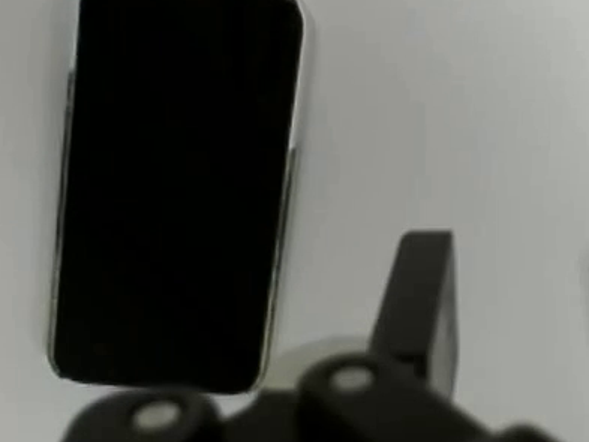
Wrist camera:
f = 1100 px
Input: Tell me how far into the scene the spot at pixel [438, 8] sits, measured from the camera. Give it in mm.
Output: roughly 375mm
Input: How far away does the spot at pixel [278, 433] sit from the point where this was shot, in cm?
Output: roughly 11.9cm
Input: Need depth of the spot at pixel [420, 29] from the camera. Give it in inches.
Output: roughly 14.9in
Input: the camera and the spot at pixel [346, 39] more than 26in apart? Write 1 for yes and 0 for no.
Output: 0
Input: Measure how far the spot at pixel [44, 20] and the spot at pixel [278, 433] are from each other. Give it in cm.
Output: roughly 29.1cm
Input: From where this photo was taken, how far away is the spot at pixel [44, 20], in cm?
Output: roughly 38.6cm
